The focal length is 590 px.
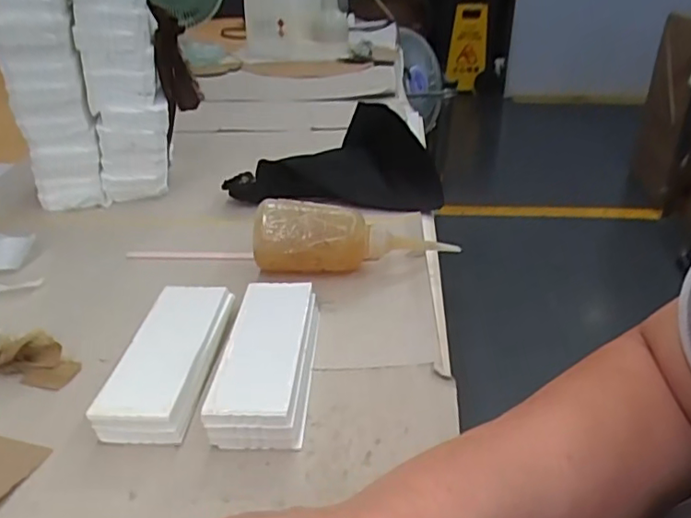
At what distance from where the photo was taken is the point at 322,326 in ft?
1.547

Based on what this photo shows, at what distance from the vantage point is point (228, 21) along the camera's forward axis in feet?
6.465

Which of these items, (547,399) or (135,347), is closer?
(547,399)

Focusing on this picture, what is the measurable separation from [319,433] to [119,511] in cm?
12.3

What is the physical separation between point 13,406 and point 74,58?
1.222 ft

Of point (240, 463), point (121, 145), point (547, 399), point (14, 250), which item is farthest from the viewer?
point (121, 145)

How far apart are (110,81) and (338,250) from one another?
325 mm

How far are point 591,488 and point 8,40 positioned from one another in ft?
2.011

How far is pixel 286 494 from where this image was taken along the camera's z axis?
1.095 feet

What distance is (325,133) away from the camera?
3.247ft

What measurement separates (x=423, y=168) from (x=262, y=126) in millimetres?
302

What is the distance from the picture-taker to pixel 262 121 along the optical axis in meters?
0.987

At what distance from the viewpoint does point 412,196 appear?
33.08 inches

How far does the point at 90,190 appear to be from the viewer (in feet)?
2.269

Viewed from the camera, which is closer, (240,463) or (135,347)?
(240,463)

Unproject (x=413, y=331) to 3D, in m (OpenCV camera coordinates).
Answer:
(0.053, 0.057, 0.463)

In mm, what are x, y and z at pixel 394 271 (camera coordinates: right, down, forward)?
(46, 12, 553)

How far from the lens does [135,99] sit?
25.69 inches

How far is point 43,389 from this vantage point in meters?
0.420

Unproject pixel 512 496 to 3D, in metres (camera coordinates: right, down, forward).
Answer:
(0.069, 0.098, 0.244)

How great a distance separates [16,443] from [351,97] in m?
0.878

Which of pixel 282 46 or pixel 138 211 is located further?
pixel 282 46

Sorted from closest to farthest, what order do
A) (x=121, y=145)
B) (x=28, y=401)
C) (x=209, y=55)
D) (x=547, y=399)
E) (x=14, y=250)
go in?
(x=547, y=399) < (x=28, y=401) < (x=14, y=250) < (x=121, y=145) < (x=209, y=55)
